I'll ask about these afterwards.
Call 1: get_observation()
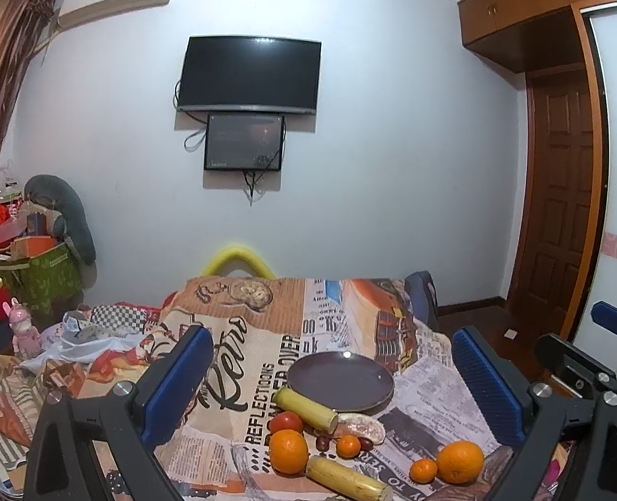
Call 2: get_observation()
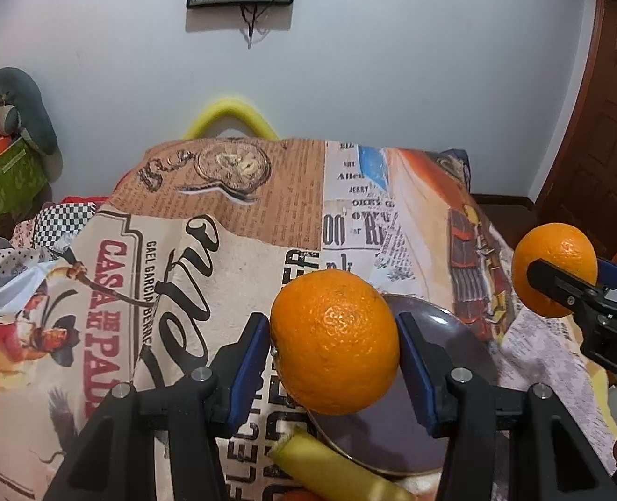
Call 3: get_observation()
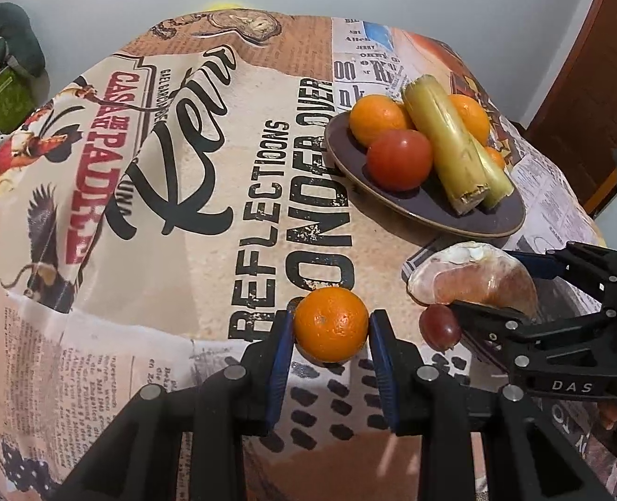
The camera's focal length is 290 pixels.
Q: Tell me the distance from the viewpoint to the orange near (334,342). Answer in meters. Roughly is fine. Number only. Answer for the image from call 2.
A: 0.1
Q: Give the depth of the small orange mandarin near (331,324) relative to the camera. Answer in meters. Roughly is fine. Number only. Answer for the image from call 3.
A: 0.1
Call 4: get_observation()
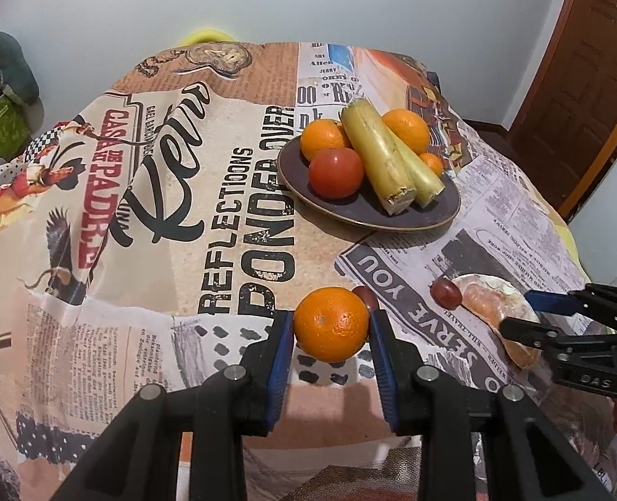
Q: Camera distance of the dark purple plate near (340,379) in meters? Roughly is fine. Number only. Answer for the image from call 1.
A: 0.5
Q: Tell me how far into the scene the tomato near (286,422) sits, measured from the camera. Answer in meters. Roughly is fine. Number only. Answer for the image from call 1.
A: 0.4
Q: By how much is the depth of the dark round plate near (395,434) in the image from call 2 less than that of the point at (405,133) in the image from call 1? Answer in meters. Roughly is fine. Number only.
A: 1.4
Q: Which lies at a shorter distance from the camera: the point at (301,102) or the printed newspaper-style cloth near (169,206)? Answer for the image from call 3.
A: printed newspaper-style cloth near (169,206)
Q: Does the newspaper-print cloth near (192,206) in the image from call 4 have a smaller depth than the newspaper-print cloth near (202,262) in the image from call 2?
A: Yes.
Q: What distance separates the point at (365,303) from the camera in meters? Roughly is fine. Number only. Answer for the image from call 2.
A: 0.1
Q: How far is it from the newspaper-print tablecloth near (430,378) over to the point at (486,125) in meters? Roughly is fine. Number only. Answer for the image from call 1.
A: 2.0
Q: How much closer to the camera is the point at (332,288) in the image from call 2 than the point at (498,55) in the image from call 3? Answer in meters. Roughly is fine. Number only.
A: 1.0
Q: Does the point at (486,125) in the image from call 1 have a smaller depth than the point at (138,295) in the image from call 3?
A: No.
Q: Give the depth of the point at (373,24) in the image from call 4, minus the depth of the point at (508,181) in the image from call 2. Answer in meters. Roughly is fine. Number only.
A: -0.6
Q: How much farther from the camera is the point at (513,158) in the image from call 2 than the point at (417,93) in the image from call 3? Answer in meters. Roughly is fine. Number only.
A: 1.3
